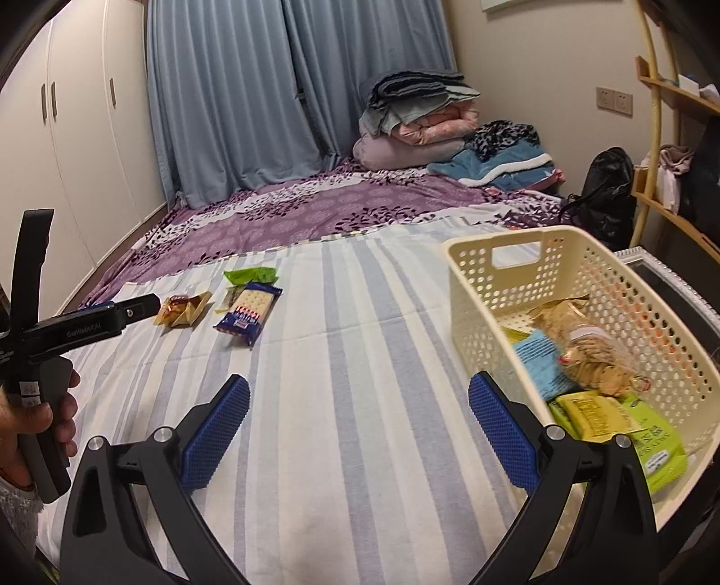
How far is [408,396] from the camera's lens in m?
0.244

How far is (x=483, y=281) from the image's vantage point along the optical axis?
0.906 ft

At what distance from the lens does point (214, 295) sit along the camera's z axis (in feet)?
1.541

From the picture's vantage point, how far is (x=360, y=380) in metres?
0.269

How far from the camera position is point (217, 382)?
28.9cm

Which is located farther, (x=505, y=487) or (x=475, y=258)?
(x=475, y=258)

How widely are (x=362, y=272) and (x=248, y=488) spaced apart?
1.136ft

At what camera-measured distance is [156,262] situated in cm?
84.9

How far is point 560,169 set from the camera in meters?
0.889

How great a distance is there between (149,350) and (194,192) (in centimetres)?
135.5

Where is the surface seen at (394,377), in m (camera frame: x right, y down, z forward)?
(0.035, 0.080, 0.265)

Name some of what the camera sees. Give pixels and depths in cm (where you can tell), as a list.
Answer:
- blue cracker pack [249,309]: 35.7 cm
- tan pastry pack [184,308]: 39.2 cm
- green pack [249,275]: 42.0 cm
- cream basket [490,279]: 27.5 cm
- wooden shelf [655,135]

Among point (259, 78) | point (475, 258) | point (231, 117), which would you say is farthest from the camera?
point (231, 117)

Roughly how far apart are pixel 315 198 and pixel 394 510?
3.631 ft

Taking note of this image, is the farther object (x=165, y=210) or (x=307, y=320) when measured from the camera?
(x=165, y=210)

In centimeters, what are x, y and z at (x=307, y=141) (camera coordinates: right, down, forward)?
(-28.2, -84.1, 131.1)

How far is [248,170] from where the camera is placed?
4.552 ft

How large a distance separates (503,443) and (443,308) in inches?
10.49
